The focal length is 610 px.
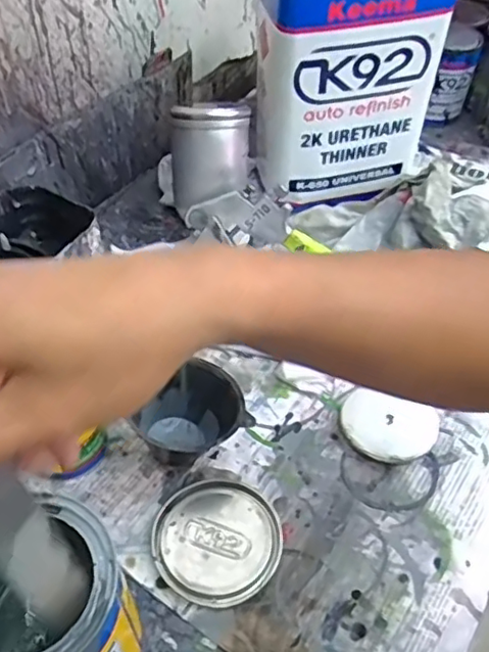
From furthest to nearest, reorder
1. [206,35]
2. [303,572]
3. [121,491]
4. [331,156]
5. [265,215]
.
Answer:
[206,35] → [331,156] → [265,215] → [121,491] → [303,572]

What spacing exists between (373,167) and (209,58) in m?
0.280

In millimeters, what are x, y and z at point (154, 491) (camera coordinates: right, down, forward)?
(-74, 136, 494)

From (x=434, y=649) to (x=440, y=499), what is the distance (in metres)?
0.108

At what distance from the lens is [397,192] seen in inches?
26.25

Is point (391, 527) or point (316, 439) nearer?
point (391, 527)

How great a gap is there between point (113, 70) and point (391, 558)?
0.556m

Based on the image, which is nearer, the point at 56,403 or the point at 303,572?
the point at 56,403

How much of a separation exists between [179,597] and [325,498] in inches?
5.38

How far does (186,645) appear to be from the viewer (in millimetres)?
419

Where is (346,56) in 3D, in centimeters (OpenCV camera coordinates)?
(9.2, -24.4, 57.9)

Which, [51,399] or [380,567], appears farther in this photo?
[380,567]

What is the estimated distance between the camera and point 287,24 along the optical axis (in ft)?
1.826

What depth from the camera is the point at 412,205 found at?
63.2 centimetres

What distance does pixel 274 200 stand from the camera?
1.928 feet

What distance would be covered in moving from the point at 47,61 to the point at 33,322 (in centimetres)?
46.0

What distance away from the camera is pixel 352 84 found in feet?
1.979

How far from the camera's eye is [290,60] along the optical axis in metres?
0.581

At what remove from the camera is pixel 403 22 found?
564mm

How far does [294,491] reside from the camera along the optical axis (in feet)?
1.613

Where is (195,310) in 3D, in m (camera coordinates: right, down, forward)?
(-0.019, -0.006, 0.237)

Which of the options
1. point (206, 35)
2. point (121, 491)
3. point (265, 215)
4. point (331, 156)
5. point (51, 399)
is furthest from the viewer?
point (206, 35)

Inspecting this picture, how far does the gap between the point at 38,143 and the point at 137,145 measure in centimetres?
14.8
